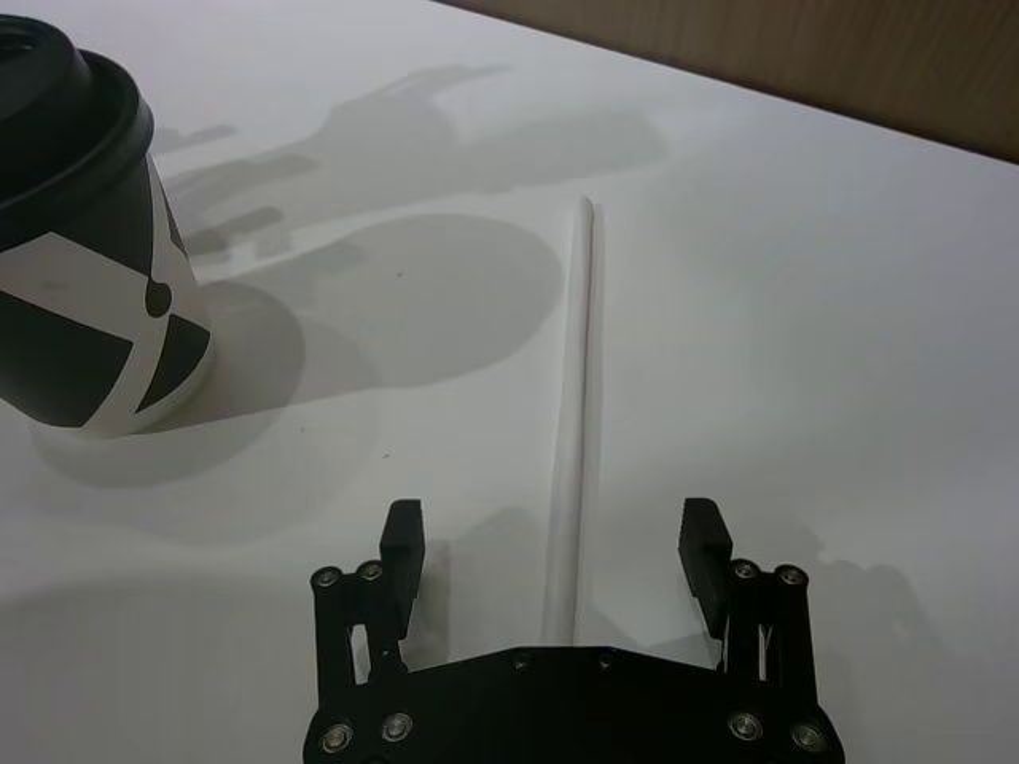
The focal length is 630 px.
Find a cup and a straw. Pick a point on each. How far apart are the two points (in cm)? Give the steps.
Cup: pixel (80, 239), depth ~ 14.9 cm
Straw: pixel (573, 400), depth ~ 22.3 cm
Gap in the image plane ~ 13.2 cm
Depth gap = 22.3 - 14.9 = 7.4 cm
Total distance = sqrt(gap in the image plane**2 + depth gap**2) = sqrt(13.2**2 + 7.4**2) = 15.1 cm
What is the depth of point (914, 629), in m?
0.18
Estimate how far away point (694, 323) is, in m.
0.25
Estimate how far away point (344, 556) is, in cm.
18.8
